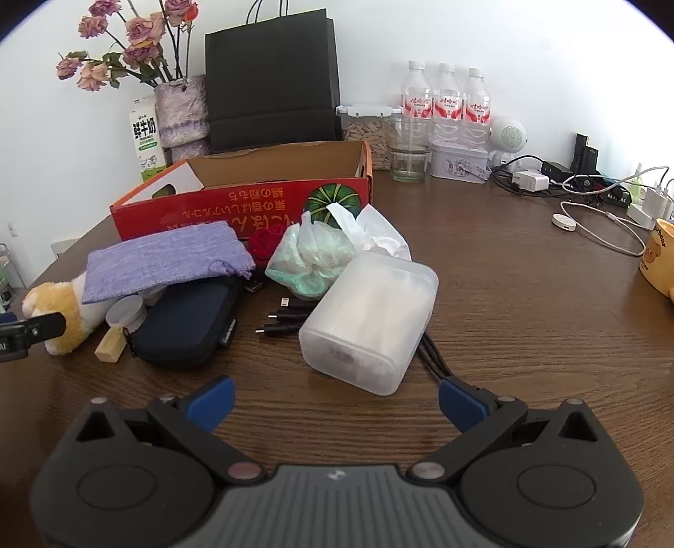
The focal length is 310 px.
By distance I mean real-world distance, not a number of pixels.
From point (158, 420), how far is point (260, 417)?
0.360 feet

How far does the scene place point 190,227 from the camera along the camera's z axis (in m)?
0.27

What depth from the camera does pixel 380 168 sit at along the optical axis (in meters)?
0.55

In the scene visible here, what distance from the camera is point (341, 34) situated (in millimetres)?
464

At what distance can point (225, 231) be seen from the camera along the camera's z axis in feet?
0.89

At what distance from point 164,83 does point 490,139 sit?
67.9 centimetres

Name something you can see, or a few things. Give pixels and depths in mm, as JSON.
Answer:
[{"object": "small beige block", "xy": [110, 348], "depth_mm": 201}, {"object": "frosted plastic tissue box", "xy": [371, 321], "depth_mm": 175}, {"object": "crumpled plastic bag", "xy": [312, 257], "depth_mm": 214}, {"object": "plush toy", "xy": [71, 331], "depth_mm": 200}]

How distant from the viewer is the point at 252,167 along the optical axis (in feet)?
1.54

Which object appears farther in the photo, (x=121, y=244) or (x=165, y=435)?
(x=121, y=244)

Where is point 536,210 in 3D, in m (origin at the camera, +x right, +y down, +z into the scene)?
(0.314, -0.150, 0.410)

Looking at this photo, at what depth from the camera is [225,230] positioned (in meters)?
0.27

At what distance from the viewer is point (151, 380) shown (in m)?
0.19

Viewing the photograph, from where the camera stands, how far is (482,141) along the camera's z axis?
527mm

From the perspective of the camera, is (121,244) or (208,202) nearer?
(121,244)

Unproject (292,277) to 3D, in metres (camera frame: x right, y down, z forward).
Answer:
(-0.031, -0.019, 0.217)

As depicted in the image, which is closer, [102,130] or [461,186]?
[461,186]

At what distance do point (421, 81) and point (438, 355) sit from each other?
0.55m

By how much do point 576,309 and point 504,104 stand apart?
21.04 inches
